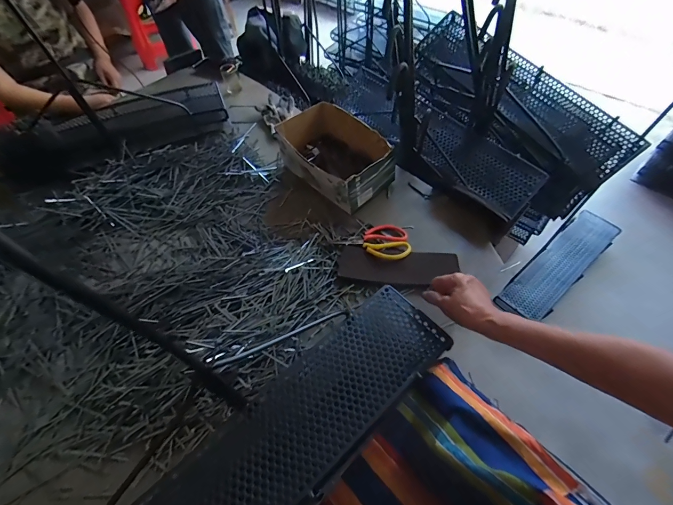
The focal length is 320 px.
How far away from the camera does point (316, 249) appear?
0.715 metres

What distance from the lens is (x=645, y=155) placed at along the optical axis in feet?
4.891

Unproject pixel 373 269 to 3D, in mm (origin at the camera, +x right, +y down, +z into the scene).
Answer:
(80, 35, 691)

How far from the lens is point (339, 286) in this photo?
0.673 metres

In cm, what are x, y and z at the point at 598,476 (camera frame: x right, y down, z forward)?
(74.0, 63.4, 92.5)

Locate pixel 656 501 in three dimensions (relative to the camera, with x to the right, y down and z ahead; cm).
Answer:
(83.1, 64.7, 85.3)

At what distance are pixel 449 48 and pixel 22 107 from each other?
1.453m

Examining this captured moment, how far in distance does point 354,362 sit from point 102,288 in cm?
58.1

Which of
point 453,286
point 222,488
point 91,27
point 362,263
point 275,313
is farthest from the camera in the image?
point 91,27

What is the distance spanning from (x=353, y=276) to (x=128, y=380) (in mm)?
453

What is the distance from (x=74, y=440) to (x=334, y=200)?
67.8cm

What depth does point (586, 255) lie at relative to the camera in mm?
1326

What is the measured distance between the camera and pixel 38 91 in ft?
3.655

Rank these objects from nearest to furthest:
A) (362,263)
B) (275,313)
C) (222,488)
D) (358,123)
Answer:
(222,488) < (275,313) < (362,263) < (358,123)

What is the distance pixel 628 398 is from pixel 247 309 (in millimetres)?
565

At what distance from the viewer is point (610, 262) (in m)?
1.537

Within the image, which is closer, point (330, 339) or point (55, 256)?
point (330, 339)

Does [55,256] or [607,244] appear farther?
[607,244]

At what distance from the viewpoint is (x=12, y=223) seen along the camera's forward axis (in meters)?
0.768

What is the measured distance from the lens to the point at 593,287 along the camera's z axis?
1.649 metres

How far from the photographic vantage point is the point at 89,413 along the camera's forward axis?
552mm

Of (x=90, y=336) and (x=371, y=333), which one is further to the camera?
(x=90, y=336)

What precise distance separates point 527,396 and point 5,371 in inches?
52.04
